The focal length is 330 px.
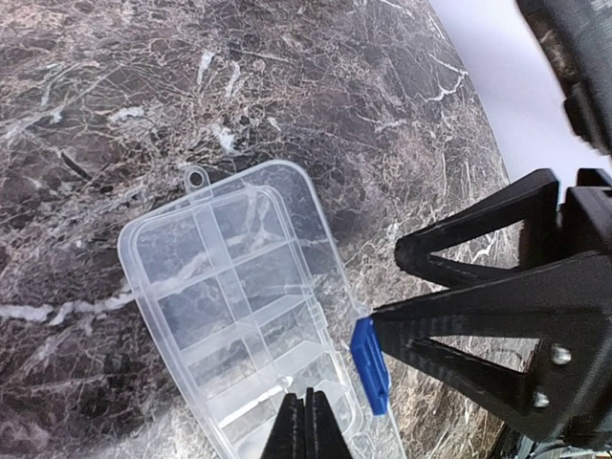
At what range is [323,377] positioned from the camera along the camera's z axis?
157 millimetres

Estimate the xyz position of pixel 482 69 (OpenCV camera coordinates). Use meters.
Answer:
(0.271, -0.236, 0.388)

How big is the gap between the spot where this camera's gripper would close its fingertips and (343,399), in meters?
0.083

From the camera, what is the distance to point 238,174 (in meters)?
0.148

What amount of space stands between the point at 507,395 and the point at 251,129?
0.515 ft

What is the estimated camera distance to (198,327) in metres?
0.125

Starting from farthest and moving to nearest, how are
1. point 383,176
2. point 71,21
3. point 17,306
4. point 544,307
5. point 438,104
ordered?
point 438,104 > point 383,176 > point 71,21 > point 17,306 > point 544,307

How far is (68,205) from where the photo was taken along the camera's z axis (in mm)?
102

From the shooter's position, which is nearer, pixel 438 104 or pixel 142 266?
pixel 142 266

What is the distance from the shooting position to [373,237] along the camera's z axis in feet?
0.638

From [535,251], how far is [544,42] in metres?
0.083

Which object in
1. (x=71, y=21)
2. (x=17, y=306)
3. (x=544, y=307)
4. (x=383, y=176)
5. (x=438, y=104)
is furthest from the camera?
(x=438, y=104)

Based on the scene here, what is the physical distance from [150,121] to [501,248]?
365 millimetres

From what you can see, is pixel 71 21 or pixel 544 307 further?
pixel 71 21

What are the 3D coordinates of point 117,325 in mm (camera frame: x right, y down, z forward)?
(-67, 35, 107)

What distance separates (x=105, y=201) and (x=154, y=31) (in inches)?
3.52

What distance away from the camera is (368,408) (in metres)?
0.171

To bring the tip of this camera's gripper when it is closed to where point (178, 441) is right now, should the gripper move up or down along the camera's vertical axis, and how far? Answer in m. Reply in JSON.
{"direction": "down", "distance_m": 0.033}

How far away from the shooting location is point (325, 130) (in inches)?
7.31

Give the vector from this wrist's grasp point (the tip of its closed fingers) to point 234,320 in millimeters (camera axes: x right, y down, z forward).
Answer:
(-29, -15, 43)

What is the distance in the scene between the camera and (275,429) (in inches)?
2.71

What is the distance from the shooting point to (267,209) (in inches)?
6.07

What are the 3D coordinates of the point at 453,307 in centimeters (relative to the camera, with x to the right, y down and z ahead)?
(4.5, 2.2, 8.6)

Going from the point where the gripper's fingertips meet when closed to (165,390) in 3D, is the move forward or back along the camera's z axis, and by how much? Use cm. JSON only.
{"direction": "forward", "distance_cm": 2.0}

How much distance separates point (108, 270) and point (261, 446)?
0.103m

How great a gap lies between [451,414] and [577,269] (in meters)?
0.223

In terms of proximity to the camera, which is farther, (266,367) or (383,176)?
(383,176)
